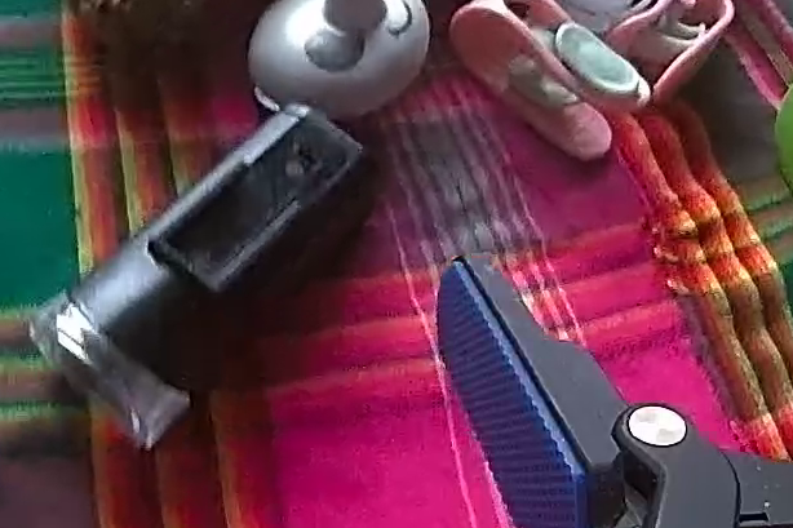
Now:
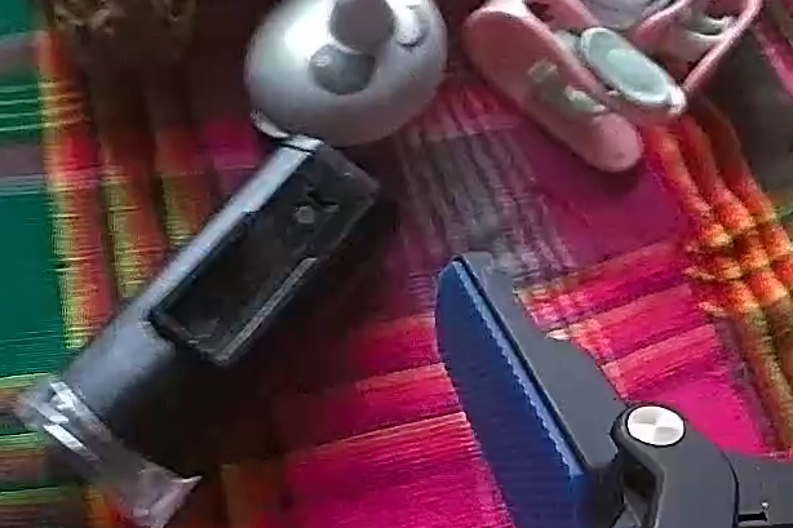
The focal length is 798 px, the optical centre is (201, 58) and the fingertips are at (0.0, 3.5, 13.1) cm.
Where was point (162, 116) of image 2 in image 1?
[172, 89]
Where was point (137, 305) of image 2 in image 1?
[140, 240]
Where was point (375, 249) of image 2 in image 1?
[357, 204]
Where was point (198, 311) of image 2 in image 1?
[195, 244]
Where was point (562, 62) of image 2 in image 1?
[539, 56]
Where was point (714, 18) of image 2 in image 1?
[689, 25]
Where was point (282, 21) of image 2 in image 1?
[284, 9]
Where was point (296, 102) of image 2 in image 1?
[292, 78]
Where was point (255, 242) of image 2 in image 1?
[248, 190]
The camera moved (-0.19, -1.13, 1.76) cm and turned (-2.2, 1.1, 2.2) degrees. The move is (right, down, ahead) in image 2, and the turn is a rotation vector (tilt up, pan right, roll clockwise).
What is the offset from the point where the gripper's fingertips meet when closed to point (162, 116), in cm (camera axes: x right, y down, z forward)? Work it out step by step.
Match in image 1: (172, 89)
Lens distortion: small
Without the rotation = (172, 89) rotated by (2.2, -1.1, -2.2) degrees = (157, 60)
Parallax in y = 60 − 116 = -56 px
Pixels from centre = 60 − 58 = 2 px
Depth = (focal length × move down − pixels from centre × move ahead) / parallax = (798 × (-1.13) − 2 × 1.76) / (-56) = (-901.74 − 3.52) / (-56) = -905.26 / (-56) = 16.2 cm
Right of the camera = (x − centre x) × depth / focal length = (162 − 201) × 16.2 / 798 = -0.8 cm
Down from the camera = (y − centre y) × depth / focal length = (116 − 58) × 16.2 / 798 = 1.2 cm
From the fingertips = (right, down, depth) − fingertips = (-0.8, 1.2, 16.2) − (0.0, 3.5, 13.1) = (-0.8, -2.3, 3.1) cm
Would closing now pinch that exact spot? no
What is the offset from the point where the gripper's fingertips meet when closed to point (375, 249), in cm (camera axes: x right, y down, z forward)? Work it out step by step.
Match in image 1: (357, 204)
Lens distortion: small
Without the rotation = (357, 204) rotated by (2.2, -1.1, -2.2) degrees = (345, 166)
Parallax in y = 166 − 249 = -83 px
Pixels from centre = 166 − 58 = 108 px
Depth = (focal length × move down − pixels from centre × move ahead) / parallax = (798 × (-1.13) − 108 × 1.76) / (-83) = (-901.74 − 190.08) / (-83) = -1091.82 / (-83) = 13.2 cm
Right of the camera ≈ 3.0 cm
Down from the camera ≈ 3.3 cm
From the fingertips = (right, down, depth) − fingertips = (3.0, 3.3, 13.2) − (0.0, 3.5, 13.1) = (3.0, -0.2, 0.1) cm
Would closing now pinch that exact spot? maybe
